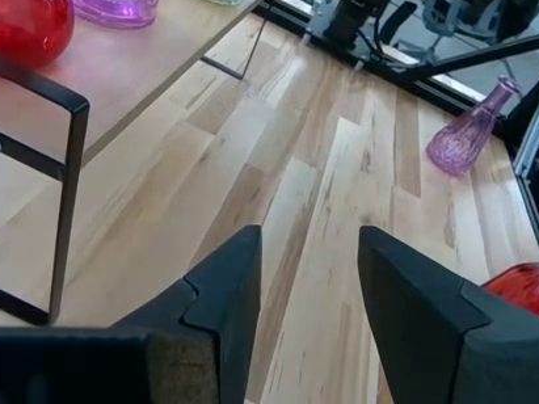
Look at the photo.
Input: How deep is the red vase near (534, 285) relative to the fingertips, in the gripper's pointing direction?
Output: roughly 23.6 centimetres
Input: what correction lines the end effector up with the red vase near (534, 285)? horizontal and vertical
Output: right: 22.8 centimetres, then down: 17.7 centimetres
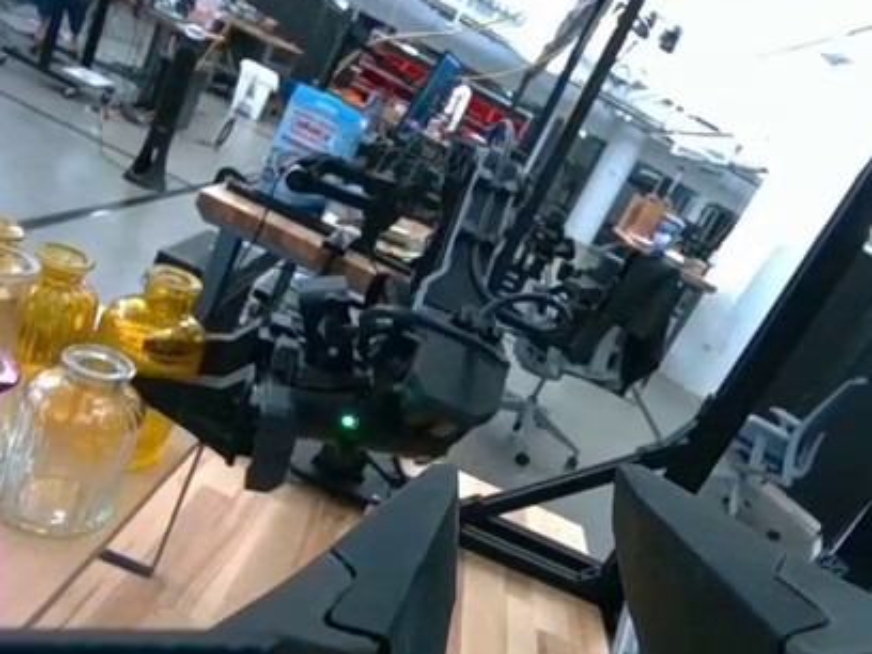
Input: How deep is the yellow vase near (148, 325) relative to the fingertips, in the gripper's pointing direction?
Output: roughly 30.5 centimetres
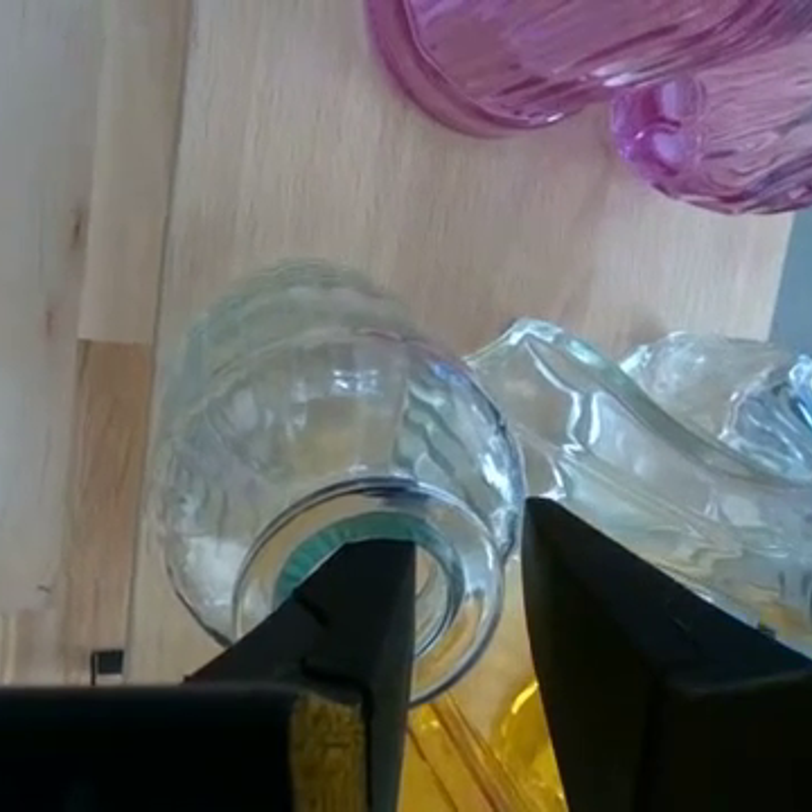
Input: How deep is the pink vase near (758, 134) relative to the fingertips, in the gripper's pointing direction?
Output: roughly 8.0 centimetres
